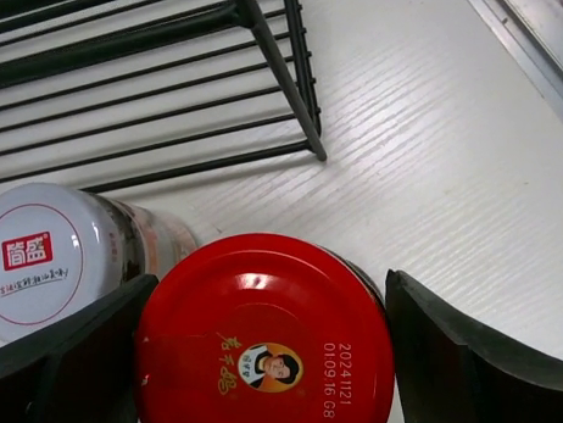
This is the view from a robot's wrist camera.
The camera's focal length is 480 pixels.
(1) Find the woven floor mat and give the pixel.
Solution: No woven floor mat in view, so I can't say.
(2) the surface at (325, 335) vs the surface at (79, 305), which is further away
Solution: the surface at (79, 305)
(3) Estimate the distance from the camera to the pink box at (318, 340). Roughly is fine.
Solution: I can't find the pink box in this picture.
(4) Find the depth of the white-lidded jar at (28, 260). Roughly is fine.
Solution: 18 centimetres
